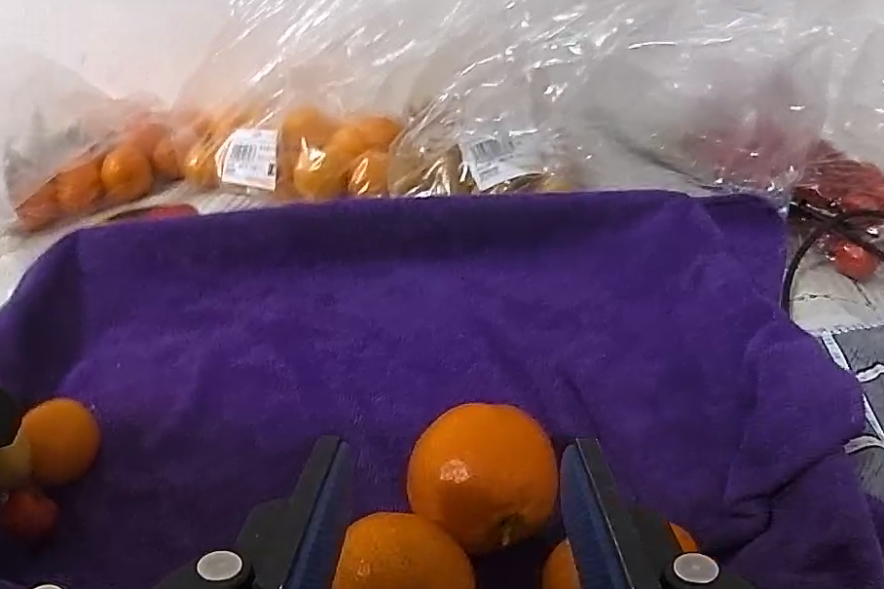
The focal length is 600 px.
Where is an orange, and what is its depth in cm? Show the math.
Pixel: (481, 470)
Endpoints: (425, 429), (546, 519)
Size in the image = sqrt((546 - 425)^2 + (519 - 429)^2) = 151 px
True size: about 4.1 cm
Depth = focal length * true size / size in the image = 600 * 4.1 / 151 = 16.3 cm
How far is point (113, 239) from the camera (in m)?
0.276
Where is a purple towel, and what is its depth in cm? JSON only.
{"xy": [221, 343], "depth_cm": 25.0}
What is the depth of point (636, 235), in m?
0.262
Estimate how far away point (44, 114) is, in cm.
31.3
